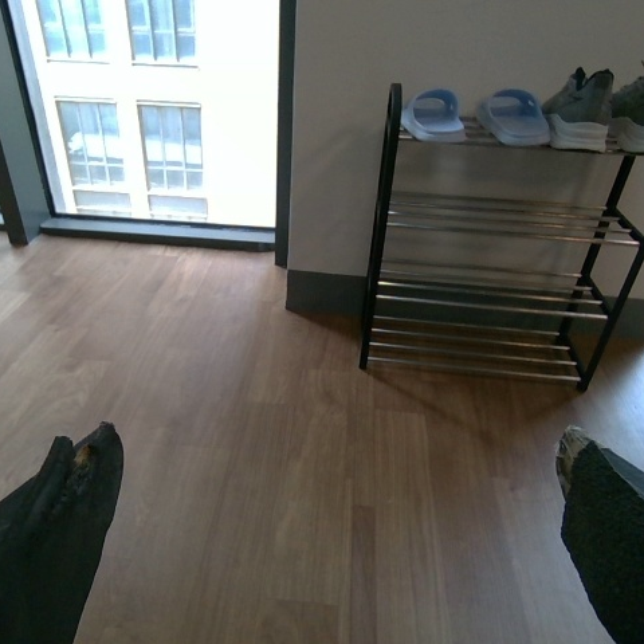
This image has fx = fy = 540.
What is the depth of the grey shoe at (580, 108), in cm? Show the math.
True span ≈ 10.7 cm
Edges: (542, 106), (610, 110)
Span in pixels = √((610 − 542)² + (110 − 106)²) = 68 px
Depth = focal length × true span ÷ span in pixels = 540 × 10.7 ÷ 68 = 85.0 cm
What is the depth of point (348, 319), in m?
1.252
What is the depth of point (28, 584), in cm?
6.9
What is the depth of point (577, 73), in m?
0.870
